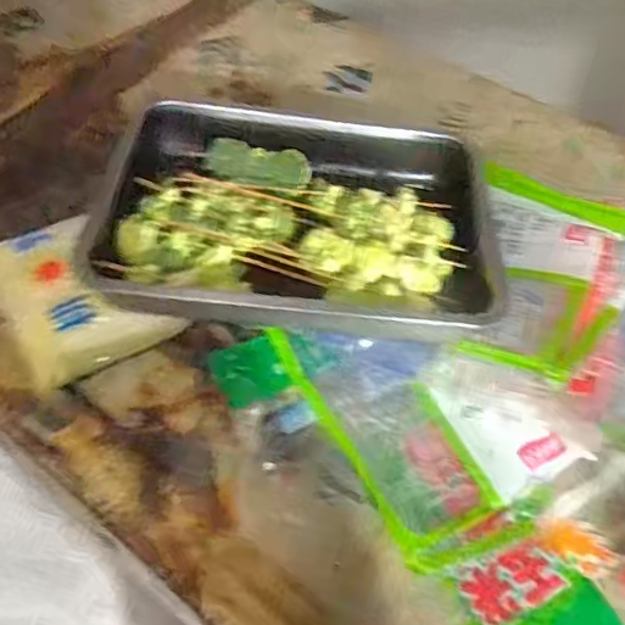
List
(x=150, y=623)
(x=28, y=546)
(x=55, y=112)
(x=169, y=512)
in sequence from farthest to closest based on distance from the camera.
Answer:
(x=28, y=546) > (x=150, y=623) > (x=55, y=112) > (x=169, y=512)

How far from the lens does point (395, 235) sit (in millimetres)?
675

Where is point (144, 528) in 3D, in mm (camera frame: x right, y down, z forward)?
(-151, 192, 637)

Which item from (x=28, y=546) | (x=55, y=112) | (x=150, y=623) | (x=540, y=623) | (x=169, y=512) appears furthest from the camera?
(x=28, y=546)

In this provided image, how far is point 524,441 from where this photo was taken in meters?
0.646

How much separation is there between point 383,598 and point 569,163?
569mm

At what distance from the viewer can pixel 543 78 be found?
114.4 centimetres

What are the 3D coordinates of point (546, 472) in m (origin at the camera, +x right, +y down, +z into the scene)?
(0.213, 0.144, 0.629)

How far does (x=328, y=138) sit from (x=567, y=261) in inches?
11.86

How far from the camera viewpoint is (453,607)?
57.9 cm

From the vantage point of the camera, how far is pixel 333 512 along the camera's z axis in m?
0.618

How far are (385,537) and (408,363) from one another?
0.166 meters

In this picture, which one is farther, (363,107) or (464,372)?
(363,107)

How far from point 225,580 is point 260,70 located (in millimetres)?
705

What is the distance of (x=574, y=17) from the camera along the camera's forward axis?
3.553 feet

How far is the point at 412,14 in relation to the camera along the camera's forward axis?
114.5cm

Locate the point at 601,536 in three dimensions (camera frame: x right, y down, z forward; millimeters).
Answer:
(252, 193, 606)

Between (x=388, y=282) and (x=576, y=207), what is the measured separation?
243mm

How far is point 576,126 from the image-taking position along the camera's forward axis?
2.948 ft

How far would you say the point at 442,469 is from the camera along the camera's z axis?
0.640 meters

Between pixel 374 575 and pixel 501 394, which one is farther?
pixel 501 394

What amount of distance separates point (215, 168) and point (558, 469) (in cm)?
45.9

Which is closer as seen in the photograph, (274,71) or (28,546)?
(274,71)
